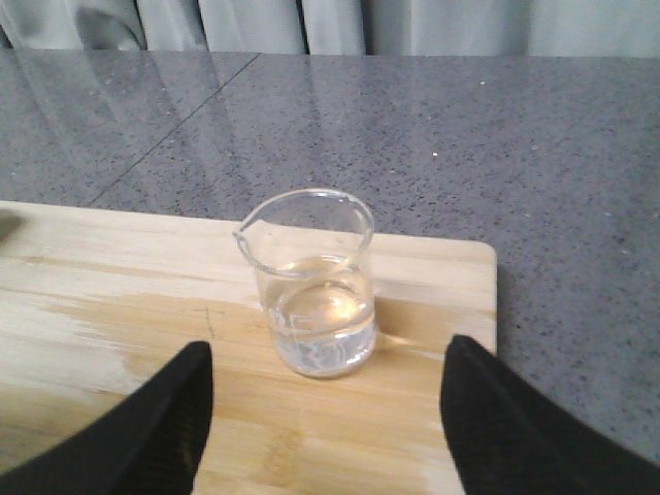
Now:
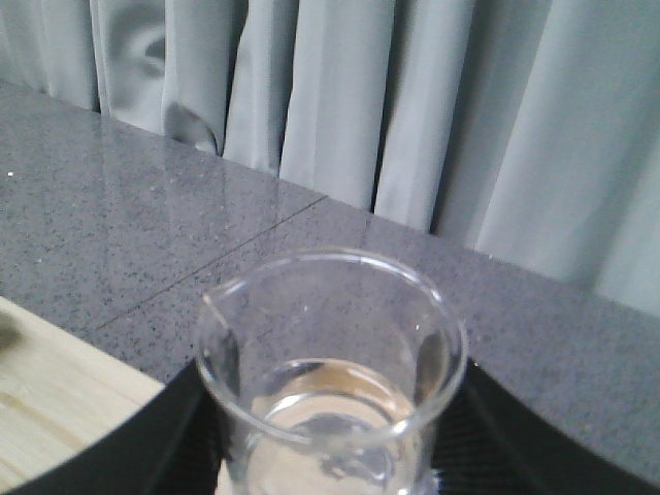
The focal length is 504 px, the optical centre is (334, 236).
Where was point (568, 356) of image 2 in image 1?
[510, 106]
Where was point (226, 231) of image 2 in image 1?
[175, 106]
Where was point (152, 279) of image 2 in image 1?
[122, 158]
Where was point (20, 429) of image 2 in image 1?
[54, 272]
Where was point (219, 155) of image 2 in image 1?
[144, 48]
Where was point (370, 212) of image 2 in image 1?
[306, 54]
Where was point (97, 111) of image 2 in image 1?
[9, 47]
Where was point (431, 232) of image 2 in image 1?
[368, 52]
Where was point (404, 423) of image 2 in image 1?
moved
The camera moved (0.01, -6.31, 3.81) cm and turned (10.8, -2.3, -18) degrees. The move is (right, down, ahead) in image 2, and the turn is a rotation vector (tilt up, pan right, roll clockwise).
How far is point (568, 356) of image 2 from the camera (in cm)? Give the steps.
In image 1: (510, 106)
Lens distortion: small
With the camera's turn undone = (510, 106) rotated by (-10.8, 2.3, 18) degrees = (546, 264)
Shift in y = 264 - 356 = -92 px
Pixels from centre = 264 - 236 = 28 px
Depth = (focal length × move down - pixels from centre × move ahead) / shift = (504 × (-6.31) - 28 × 3.81) / (-92) = (-3180.24 - 106.68) / (-92) = -3286.92 / (-92) = 35.7 cm
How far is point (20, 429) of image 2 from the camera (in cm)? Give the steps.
In image 1: (54, 272)
Lens distortion: small
With the camera's turn undone = (54, 272) rotated by (-10.8, 2.3, 18) degrees = (64, 280)
Shift in y = 280 - 429 = -149 px
Pixels from centre = 280 - 236 = 44 px
Depth = (focal length × move down - pixels from centre × move ahead) / shift = (504 × (-6.31) - 44 × 3.81) / (-149) = (-3180.24 - 167.64) / (-149) = -3347.88 / (-149) = 22.5 cm
